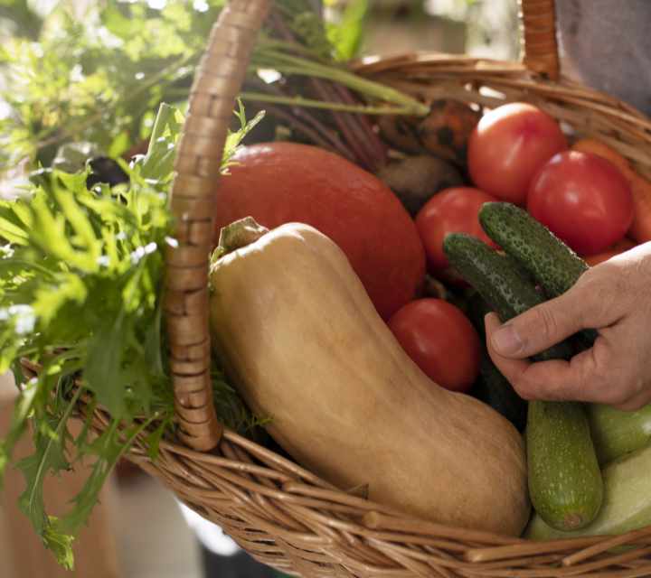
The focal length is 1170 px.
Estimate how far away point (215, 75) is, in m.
0.52
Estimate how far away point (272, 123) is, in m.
0.88
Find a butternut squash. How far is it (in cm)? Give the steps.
Position in the image: (357, 388)
Endpoints: (216, 261), (514, 535)
Span in the image = √((514 − 216)² + (535 − 261)²) = 405 px
Actual span ≈ 21.1 cm
Depth = focal length × actual span / span in the image = 1170 × 21.1 / 405 = 61.0 cm
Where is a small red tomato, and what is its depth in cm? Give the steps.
Position in the image: (582, 200)
Endpoints: (541, 169), (625, 234)
Span in the image = √((625 − 541)² + (234 − 169)²) = 106 px
Actual span ≈ 7.0 cm
Depth = focal length × actual span / span in the image = 1170 × 7.0 / 106 = 77.3 cm
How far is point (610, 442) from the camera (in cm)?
65.3
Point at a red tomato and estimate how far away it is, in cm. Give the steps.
Position in the image: (512, 149)
Endpoints: (480, 188), (542, 111)
Span in the image = √((542 − 480)² + (188 − 111)²) = 99 px
Actual span ≈ 6.9 cm
Depth = focal length × actual span / span in the image = 1170 × 6.9 / 99 = 81.5 cm
